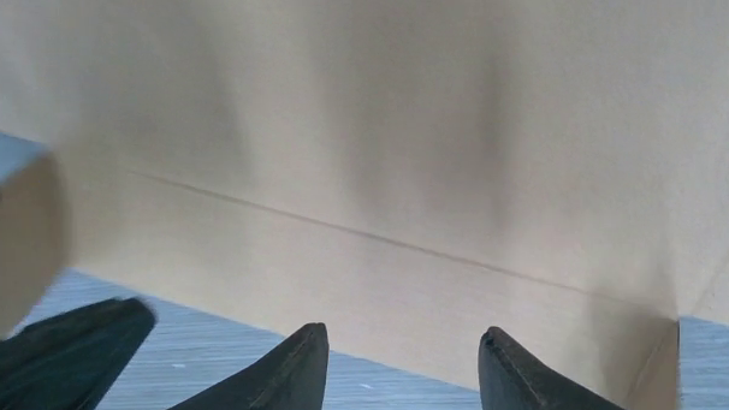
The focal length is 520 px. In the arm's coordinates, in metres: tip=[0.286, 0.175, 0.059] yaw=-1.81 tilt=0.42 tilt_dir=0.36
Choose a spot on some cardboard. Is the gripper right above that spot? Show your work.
Cardboard: at (410, 159)
Spot straight below the gripper: (434, 253)
Gap right in the image ≈ -0.009 m
Gap up in the image ≈ 0.035 m
Image right, in the arm's axes = (cos(yaw), sin(yaw)) = (cos(-1.81), sin(-1.81)) = (-0.237, -0.972)
Image up, in the arm's axes = (-sin(yaw), cos(yaw)) = (0.972, -0.237)
Move = gap right * image right + gap up * image up = -0.009 * (-0.237, -0.972) + 0.035 * (0.972, -0.237) = (0.036, 0.000) m
New position = tip + move = (0.286, 0.175) + (0.036, 0.000) = (0.322, 0.175) m
Distance to move = sqrt(0.036^2 + 0.000^2) = 0.036 m
Lined up (within 0.02 m)? 0.036 >= 0.02, so no
